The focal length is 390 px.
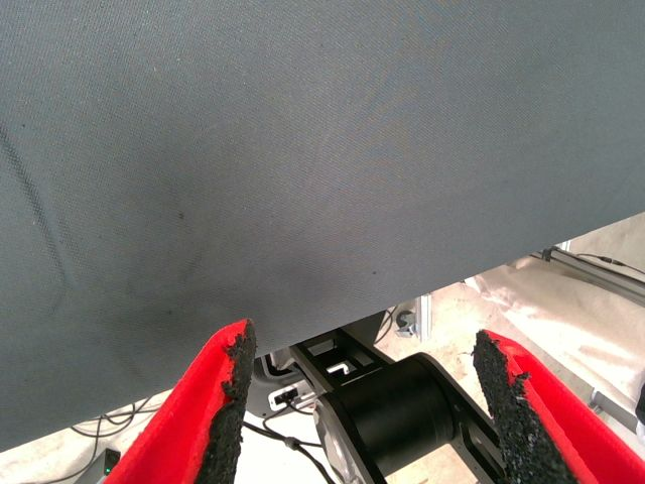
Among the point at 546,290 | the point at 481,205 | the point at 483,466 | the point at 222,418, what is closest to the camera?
the point at 222,418

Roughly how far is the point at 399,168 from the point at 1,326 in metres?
0.19

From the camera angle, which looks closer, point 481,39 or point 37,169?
point 37,169

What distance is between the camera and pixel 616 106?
257 mm

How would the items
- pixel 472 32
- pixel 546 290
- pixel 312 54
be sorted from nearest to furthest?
pixel 312 54
pixel 472 32
pixel 546 290

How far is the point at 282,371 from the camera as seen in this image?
35.00 inches

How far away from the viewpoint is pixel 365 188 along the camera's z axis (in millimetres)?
200

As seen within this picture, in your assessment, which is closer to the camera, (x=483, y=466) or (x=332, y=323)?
(x=332, y=323)

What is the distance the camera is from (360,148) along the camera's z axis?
191 mm

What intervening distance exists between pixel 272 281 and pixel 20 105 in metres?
0.12

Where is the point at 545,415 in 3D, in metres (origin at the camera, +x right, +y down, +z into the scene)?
(0.039, 0.031, 0.070)

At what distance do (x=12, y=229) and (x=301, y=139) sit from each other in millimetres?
118

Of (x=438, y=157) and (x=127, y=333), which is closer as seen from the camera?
(x=127, y=333)

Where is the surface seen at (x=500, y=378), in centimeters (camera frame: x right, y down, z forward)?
(3.7, 2.9, 8.5)

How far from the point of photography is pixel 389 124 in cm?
19.3

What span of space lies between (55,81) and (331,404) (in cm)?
45.3

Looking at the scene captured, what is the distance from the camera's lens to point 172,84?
14.8 cm

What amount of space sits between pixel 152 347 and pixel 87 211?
2.70 inches

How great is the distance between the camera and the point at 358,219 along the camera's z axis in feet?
0.67

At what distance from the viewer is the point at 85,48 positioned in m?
0.13

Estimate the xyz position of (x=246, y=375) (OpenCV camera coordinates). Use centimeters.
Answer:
(-1.9, 3.0, 9.0)

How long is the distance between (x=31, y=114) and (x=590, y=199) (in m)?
0.32

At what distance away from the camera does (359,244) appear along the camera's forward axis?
210 mm
